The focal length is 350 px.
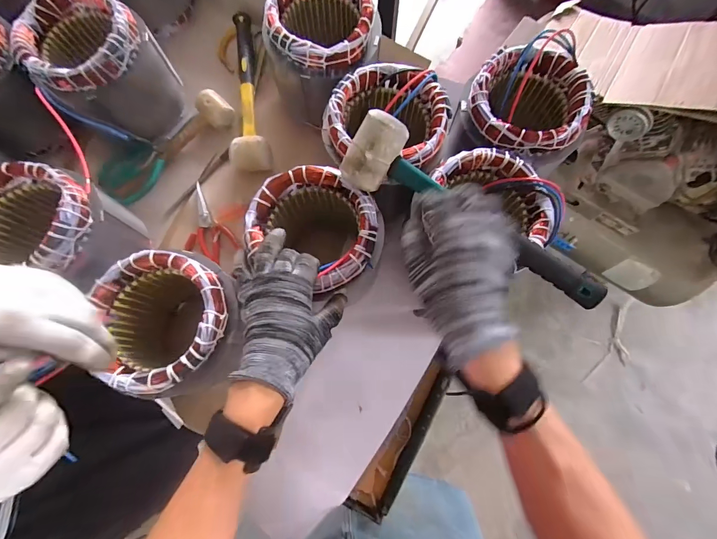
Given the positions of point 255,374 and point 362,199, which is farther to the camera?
point 362,199

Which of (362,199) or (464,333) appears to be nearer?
(464,333)

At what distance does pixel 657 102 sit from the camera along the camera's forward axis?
657mm

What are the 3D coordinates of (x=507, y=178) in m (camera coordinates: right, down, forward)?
(0.170, -0.104, 0.400)

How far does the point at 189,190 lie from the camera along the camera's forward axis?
1.792 ft

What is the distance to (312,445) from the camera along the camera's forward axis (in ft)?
1.466

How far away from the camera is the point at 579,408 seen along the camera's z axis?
127.9 cm

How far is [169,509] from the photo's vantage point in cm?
26.2

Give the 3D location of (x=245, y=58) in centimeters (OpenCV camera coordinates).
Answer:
(-18.5, -34.6, 57.4)

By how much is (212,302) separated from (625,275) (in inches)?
46.16

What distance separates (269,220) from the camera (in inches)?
15.77

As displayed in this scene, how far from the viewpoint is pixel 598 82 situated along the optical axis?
28.66 inches

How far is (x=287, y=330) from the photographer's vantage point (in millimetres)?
309

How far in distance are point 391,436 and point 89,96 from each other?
588mm

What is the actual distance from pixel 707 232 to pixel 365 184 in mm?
1107

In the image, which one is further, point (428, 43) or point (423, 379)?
point (428, 43)

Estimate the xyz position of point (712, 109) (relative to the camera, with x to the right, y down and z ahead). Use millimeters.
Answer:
(619, -280, 612)

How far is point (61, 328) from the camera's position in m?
0.267

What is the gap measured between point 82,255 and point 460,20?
173.9cm

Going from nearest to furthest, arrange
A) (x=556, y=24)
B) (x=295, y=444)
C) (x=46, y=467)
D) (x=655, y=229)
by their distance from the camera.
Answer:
(x=46, y=467) → (x=295, y=444) → (x=556, y=24) → (x=655, y=229)

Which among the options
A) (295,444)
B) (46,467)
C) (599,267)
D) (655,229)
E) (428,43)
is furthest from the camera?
(428,43)

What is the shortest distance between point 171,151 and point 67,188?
189 millimetres

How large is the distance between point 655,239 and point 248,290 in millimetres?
1196
